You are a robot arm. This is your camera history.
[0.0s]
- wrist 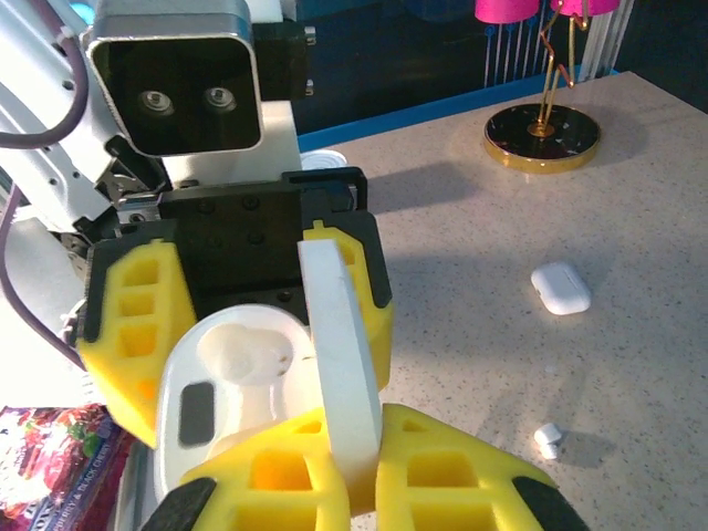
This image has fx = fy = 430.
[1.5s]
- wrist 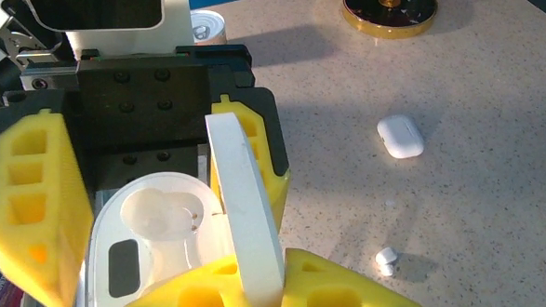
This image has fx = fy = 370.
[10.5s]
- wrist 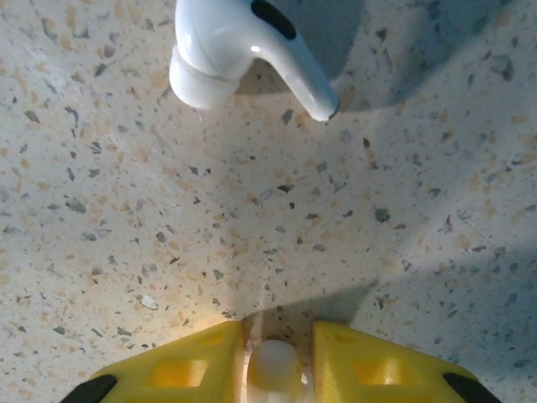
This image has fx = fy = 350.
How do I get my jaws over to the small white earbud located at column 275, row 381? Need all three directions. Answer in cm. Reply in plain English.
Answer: Expressed in the hand's own frame, the displacement to the small white earbud located at column 275, row 381 is 0.0 cm to the left, 0.5 cm down and 1.0 cm back.
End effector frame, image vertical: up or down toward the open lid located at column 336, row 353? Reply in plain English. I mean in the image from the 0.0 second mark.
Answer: Aiming the end effector at the open lid located at column 336, row 353 requires, in the camera image, a move up.
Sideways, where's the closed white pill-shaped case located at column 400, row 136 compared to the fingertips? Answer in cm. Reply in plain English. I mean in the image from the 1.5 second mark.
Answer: I need to move sideways to line up with the closed white pill-shaped case located at column 400, row 136, and the move is 15.9 cm to the right.
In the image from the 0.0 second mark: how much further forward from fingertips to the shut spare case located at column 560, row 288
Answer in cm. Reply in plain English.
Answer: The shut spare case located at column 560, row 288 lies ahead of the gripper tips, along the gripper axis, by 30.4 cm.
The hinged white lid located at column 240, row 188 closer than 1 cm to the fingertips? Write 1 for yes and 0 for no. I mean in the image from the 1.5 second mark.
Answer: 0
